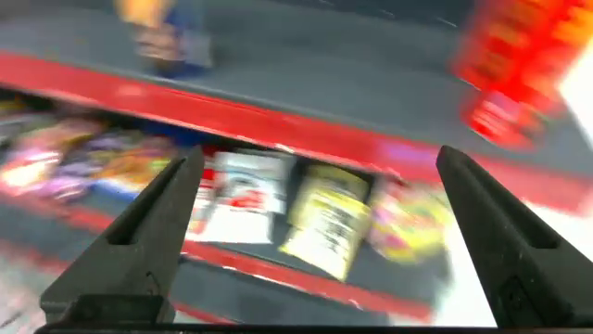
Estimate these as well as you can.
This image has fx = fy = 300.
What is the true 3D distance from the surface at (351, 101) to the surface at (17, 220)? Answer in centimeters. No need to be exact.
Approximately 139 cm.
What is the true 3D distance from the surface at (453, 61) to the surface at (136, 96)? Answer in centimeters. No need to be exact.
Approximately 42 cm.
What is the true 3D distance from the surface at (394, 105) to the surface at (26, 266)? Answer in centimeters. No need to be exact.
Approximately 138 cm.
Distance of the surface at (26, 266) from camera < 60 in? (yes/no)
Yes.
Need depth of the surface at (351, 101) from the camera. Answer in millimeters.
Approximately 344 mm.
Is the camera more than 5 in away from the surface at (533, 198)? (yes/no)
Yes.
